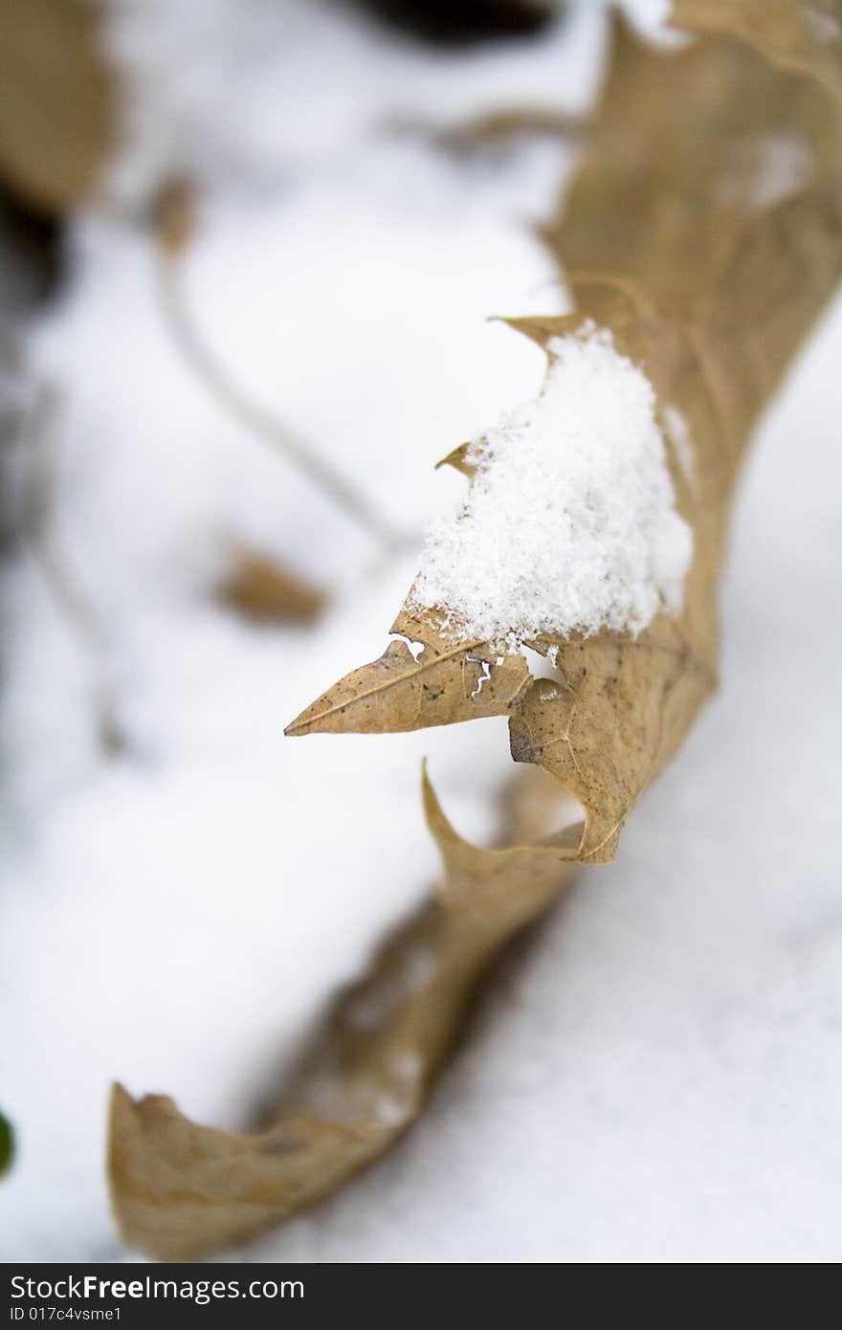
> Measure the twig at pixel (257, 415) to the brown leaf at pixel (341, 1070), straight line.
~8.8 centimetres
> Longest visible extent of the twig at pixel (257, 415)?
~5.1 centimetres
